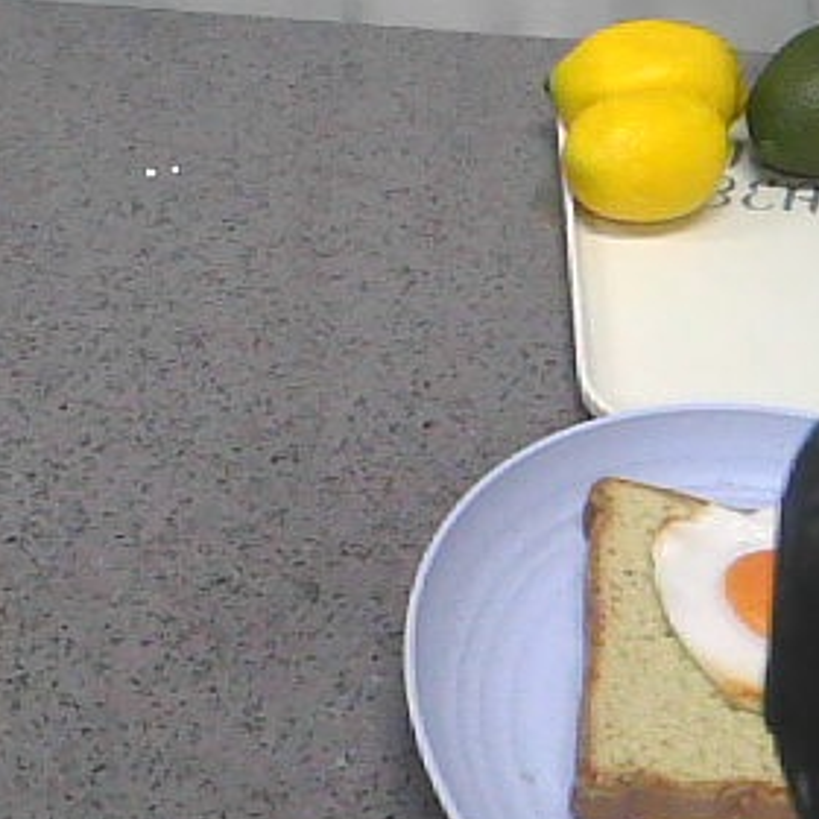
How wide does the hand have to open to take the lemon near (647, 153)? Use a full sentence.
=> The width of the lemon near (647, 153) is 7.1 centimetres.
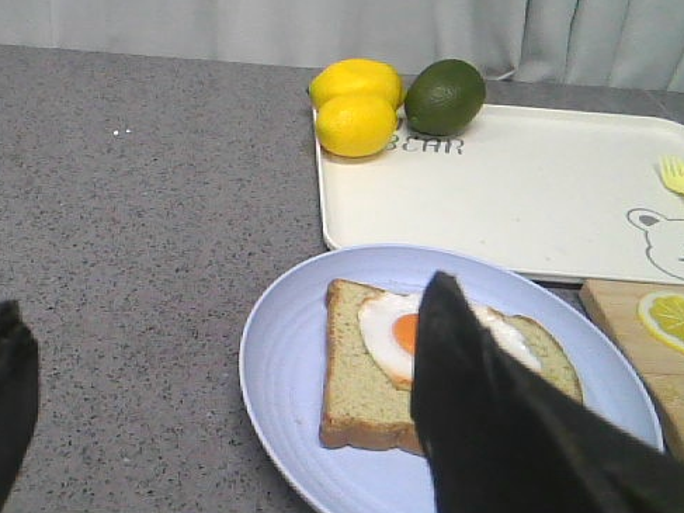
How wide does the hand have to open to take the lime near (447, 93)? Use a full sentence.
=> The width of the lime near (447, 93) is 7.6 centimetres.
